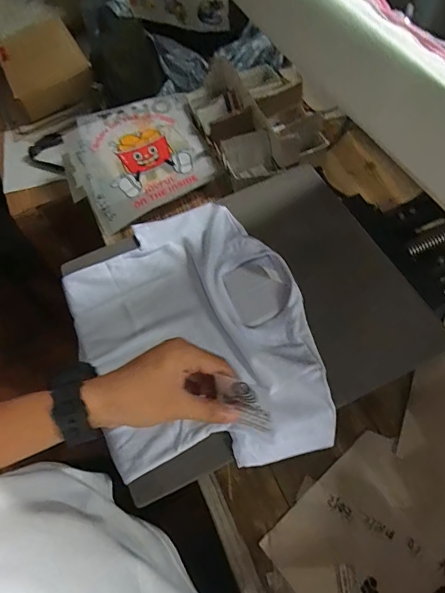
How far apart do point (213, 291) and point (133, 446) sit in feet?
0.77

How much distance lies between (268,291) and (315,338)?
0.304ft

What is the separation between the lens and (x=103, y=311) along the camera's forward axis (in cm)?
62.1

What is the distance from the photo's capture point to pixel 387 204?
2.514 feet

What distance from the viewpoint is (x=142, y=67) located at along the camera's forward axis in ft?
3.38

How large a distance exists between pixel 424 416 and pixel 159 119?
2.632 ft

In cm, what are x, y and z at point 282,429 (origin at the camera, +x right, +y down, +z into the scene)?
(7.3, 16.3, 51.5)

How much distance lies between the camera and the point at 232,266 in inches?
24.83

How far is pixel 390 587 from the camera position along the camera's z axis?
53.2cm

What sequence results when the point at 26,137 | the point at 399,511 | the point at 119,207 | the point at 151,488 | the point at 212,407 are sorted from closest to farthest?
the point at 212,407 → the point at 151,488 → the point at 399,511 → the point at 119,207 → the point at 26,137

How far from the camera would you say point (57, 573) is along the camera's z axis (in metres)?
0.28

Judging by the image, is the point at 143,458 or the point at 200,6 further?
the point at 200,6

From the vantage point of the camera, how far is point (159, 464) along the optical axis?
0.51 meters

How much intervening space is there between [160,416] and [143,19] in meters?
1.05

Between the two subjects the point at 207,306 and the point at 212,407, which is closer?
the point at 212,407

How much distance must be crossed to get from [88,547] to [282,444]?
0.26 m

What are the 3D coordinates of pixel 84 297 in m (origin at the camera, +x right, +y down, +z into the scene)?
(-0.210, 0.001, 0.636)

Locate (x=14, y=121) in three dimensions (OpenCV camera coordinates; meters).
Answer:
(-0.577, -0.486, 1.163)

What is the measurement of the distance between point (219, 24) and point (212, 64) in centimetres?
23.1

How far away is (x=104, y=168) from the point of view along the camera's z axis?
0.89 metres

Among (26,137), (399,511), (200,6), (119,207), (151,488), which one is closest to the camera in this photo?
(151,488)

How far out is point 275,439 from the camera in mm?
510

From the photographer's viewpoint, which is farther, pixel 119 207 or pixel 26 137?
pixel 26 137
